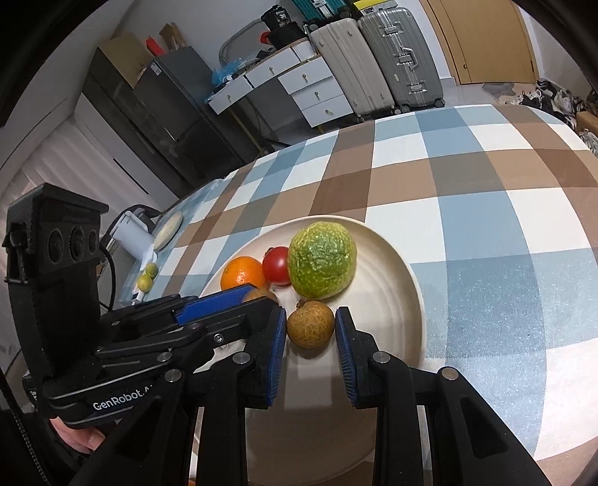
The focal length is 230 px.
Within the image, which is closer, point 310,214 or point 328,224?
point 328,224

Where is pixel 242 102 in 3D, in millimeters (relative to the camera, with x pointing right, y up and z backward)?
(-617, 1430, -1684)

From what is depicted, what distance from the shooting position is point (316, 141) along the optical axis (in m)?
0.36

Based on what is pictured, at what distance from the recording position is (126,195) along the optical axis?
2.44 meters

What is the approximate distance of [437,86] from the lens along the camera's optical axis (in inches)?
37.33

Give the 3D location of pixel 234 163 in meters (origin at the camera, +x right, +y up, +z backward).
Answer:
(-0.691, 0.877, -1.903)

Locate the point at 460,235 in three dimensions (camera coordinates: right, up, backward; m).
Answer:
(0.107, 0.017, -0.138)

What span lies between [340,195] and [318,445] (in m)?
0.22

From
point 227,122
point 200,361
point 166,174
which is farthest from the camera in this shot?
point 166,174

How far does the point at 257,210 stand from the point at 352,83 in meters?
1.38

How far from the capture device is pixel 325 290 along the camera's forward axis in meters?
0.14

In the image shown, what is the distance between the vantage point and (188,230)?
1.409ft

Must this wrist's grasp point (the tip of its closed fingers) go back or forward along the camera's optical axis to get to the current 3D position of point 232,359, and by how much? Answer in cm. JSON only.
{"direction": "back", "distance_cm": 5.2}

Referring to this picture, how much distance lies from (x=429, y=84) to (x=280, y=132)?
4.714 feet

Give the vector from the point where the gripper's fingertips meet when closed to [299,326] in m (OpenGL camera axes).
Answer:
(-0.007, 0.001, 0.011)

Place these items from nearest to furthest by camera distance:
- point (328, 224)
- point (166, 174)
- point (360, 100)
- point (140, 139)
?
point (328, 224)
point (360, 100)
point (140, 139)
point (166, 174)

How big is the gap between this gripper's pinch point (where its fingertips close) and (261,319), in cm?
2.9

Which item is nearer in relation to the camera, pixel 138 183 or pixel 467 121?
pixel 467 121

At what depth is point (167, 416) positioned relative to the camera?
0.04m

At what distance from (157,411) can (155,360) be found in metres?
0.03

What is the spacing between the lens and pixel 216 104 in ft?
4.54

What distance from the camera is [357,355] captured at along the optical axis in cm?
8.0

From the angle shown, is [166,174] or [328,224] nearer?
[328,224]

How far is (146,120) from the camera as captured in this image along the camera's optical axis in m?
1.61

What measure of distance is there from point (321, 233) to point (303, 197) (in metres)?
0.14

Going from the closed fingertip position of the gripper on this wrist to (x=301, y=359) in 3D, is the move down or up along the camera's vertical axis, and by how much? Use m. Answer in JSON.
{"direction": "down", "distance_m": 0.031}

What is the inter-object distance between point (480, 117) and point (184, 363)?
1.231 feet
